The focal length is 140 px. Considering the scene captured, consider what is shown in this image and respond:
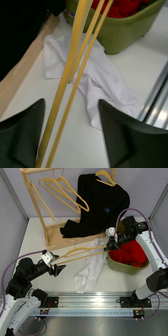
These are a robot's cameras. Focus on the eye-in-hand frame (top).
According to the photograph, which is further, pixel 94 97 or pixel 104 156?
pixel 94 97

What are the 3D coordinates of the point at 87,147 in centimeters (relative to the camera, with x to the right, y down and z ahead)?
(0.8, 17.4, 37.1)

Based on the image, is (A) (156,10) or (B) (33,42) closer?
(A) (156,10)

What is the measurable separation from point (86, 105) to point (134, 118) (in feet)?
1.122

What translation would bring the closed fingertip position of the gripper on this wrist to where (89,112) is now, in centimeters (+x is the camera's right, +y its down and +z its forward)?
(2.8, 6.2, 25.5)

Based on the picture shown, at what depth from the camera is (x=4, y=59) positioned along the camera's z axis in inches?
19.56

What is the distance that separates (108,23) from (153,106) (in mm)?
277

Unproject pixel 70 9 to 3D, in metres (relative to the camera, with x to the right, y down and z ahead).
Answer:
(-0.049, -0.274, 0.500)

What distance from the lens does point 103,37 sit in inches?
17.80

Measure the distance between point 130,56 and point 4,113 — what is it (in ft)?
1.593

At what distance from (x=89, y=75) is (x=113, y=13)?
0.232m

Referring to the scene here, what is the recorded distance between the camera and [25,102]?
440 mm

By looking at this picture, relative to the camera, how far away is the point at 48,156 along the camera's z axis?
0.363 metres

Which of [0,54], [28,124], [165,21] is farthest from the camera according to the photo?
[165,21]

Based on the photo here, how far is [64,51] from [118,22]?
20.8 centimetres

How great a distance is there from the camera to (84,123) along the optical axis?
1.320 ft

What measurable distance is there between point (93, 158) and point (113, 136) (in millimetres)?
302

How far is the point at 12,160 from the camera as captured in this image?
7.0cm

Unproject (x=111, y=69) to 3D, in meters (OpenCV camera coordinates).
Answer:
(0.085, -0.044, 0.427)

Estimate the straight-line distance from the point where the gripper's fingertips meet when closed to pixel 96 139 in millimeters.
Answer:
272

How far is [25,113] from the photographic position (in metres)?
0.097

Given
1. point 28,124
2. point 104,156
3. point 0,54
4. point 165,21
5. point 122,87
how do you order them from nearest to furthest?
point 28,124 < point 104,156 < point 122,87 < point 0,54 < point 165,21

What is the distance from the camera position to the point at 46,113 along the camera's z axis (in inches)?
16.56

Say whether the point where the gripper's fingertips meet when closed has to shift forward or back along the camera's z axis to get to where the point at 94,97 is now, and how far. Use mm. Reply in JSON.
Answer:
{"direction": "forward", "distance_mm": 268}

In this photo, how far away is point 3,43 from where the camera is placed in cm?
52.5

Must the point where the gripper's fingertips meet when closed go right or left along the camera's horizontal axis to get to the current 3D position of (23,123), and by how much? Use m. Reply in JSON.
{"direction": "left", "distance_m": 0.026}

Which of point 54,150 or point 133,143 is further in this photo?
point 54,150
